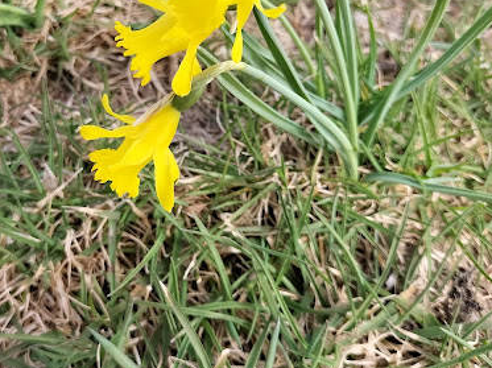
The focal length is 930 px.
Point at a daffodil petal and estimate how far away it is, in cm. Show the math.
Pixel: (165, 177)
Opposite edges: (165, 148), (166, 210)
Apparent span = sqrt((166 - 165)^2 + (210 - 148)^2) = 62 px
Physical span: about 2.3 cm
Depth = focal length * physical span / apparent span = 930 * 2.3 / 62 = 34.5 cm
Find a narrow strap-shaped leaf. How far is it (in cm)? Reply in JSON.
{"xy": [420, 45], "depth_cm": 37.7}
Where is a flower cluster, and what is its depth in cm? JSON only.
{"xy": [181, 36], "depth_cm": 31.2}
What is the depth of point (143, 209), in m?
0.416
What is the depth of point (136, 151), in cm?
33.6
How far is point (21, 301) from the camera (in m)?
0.408
